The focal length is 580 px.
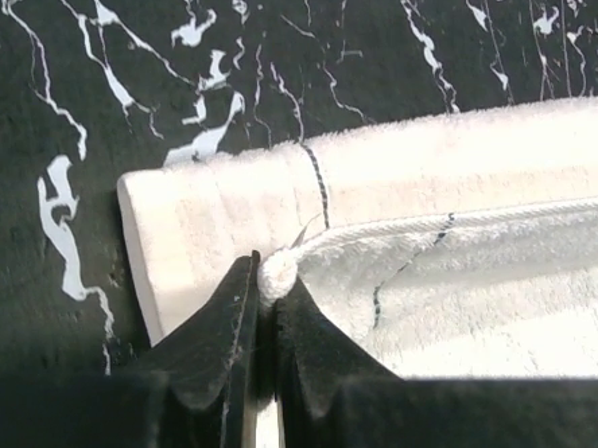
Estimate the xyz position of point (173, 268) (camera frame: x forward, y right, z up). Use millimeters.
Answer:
(201, -44, -15)

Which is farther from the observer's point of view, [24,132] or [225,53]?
[225,53]

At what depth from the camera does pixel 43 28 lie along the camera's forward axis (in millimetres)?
213

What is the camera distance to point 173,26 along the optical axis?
232 mm

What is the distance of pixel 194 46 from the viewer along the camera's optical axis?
0.767 feet

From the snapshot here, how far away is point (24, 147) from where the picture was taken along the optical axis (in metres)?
0.204

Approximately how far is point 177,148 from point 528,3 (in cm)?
20.5

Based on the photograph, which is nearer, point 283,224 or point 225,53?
point 283,224

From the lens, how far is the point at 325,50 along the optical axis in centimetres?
25.5

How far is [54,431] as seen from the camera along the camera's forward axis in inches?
1.25

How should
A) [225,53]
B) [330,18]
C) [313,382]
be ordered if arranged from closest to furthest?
[313,382] < [225,53] < [330,18]

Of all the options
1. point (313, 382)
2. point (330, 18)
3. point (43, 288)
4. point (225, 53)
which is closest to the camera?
point (313, 382)

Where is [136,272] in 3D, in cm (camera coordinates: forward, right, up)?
(20.4, -5.7, -1.7)

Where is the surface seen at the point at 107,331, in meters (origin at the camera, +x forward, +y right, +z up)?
(0.203, -0.068, -0.038)

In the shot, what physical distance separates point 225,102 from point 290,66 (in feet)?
0.114

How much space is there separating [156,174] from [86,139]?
31 mm

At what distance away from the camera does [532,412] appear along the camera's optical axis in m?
0.033

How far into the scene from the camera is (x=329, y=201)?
8.12 inches

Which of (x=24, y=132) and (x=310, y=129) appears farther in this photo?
(x=310, y=129)

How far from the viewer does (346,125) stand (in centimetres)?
25.2

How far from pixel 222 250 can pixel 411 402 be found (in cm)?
17.5

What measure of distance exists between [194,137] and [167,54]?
0.036 meters
